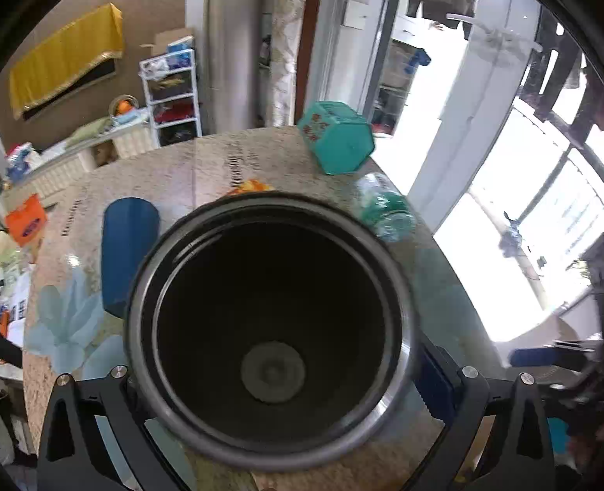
* **depth reading for point (x=364, y=65):** 30.0 inches
* **point (x=449, y=255) camera depth:** 52.8 inches
* **depth to point (x=486, y=298):** 46.3 inches
